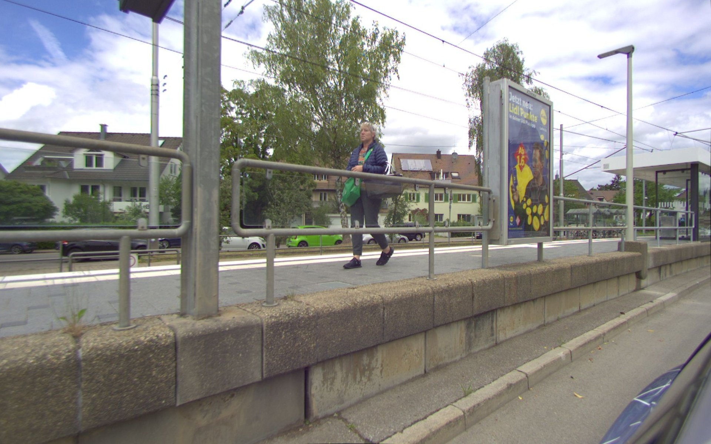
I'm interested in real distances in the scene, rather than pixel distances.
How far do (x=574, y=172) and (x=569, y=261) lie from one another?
30127mm

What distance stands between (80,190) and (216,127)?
135 ft

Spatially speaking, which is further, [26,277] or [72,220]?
[72,220]

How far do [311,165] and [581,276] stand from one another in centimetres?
443

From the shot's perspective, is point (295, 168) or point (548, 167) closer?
point (295, 168)

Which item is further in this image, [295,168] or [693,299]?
[693,299]

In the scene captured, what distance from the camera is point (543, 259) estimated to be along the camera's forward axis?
16.8ft

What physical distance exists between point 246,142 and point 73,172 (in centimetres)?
1627

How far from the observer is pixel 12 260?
18.0 metres

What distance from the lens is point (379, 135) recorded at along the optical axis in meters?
4.55

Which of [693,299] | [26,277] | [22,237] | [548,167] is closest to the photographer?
[22,237]

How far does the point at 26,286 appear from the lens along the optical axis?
3.00 metres

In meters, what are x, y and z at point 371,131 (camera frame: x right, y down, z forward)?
(0.24, -0.98, 4.35)

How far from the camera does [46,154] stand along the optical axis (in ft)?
122

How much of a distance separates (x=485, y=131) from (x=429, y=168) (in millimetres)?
17996

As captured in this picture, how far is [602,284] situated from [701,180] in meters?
8.45

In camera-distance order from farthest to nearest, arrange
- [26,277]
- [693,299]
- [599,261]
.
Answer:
[693,299]
[599,261]
[26,277]

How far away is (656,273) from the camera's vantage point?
309 inches

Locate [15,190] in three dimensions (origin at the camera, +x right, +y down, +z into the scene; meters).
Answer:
(-24.67, -1.95, 27.03)

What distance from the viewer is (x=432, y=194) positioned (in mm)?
3451

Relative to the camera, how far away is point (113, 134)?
40897 mm

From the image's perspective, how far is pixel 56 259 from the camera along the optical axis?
1830 cm

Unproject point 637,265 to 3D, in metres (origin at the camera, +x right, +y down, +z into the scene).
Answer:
(5.25, 0.84, 6.74)
